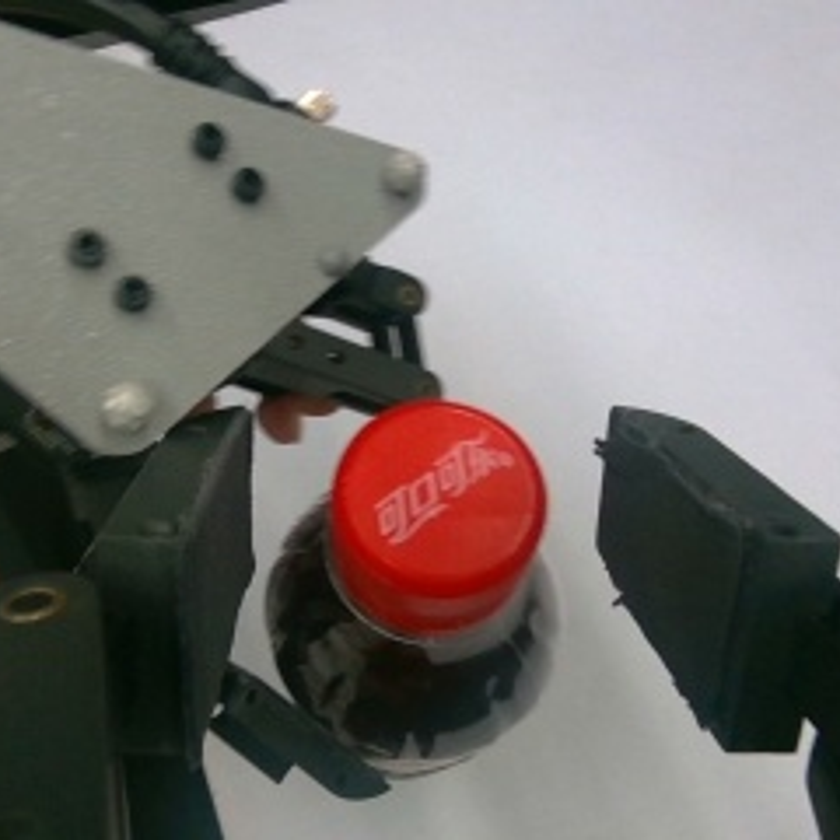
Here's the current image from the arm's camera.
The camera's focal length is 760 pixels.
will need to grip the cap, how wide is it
1.0 in
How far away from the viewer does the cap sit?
3.5 in
